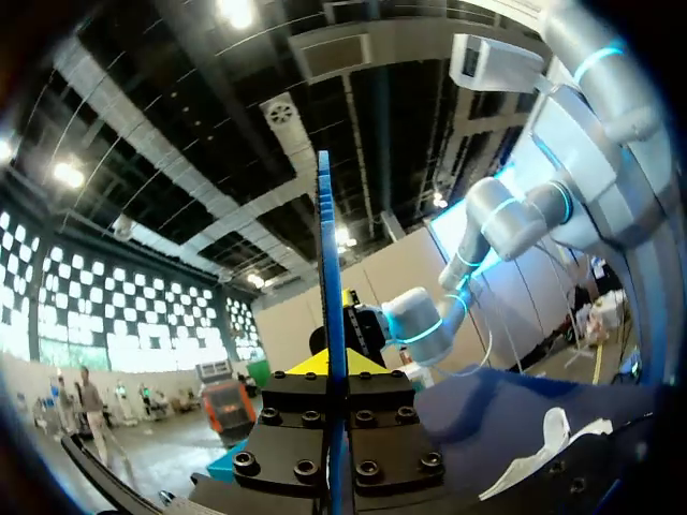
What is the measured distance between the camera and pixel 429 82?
14.026ft

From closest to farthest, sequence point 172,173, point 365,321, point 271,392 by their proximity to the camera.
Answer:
point 271,392
point 365,321
point 172,173

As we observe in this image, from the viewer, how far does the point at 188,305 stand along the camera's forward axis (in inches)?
280.47

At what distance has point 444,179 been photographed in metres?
7.58

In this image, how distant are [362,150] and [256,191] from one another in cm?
344.2

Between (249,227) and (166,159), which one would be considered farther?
(249,227)

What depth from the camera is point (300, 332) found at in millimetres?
2597

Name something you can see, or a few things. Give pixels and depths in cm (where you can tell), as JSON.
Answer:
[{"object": "shoe", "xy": [544, 442]}, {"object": "table", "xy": [472, 413], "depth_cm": 47.4}, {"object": "insole", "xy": [324, 246]}]

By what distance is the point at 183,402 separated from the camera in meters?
5.08

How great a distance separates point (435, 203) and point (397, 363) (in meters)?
8.21

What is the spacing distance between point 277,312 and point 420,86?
6.28 metres

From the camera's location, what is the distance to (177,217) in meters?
5.74

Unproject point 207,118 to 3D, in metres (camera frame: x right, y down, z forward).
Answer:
(-3.288, -3.552, 4.017)

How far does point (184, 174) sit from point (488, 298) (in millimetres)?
6780

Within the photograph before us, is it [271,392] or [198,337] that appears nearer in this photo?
[271,392]

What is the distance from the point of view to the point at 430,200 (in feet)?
28.17

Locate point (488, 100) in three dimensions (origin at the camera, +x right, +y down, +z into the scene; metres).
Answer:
(4.761, -5.256, 4.715)

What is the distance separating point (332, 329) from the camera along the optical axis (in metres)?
0.09
